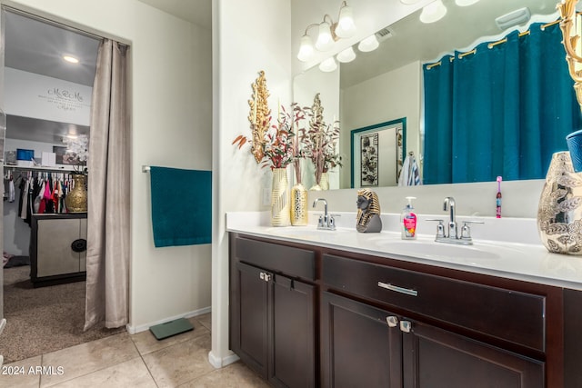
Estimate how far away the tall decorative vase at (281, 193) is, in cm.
178.1
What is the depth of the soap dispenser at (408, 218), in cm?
121.9
